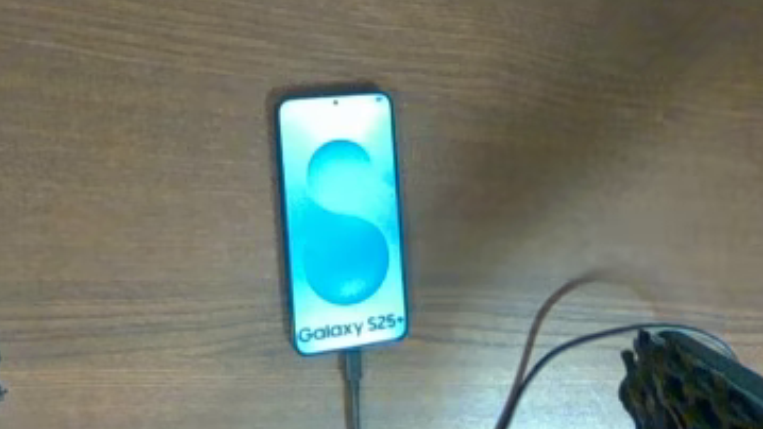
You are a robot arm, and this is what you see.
Is the phone more than 4 inches wide, edge to edge?
Answer: Nope.
What is the real-world size of the phone at its longest?
Answer: 6.2 inches.
Give me the depth of the phone.
Answer: 16.8 inches.
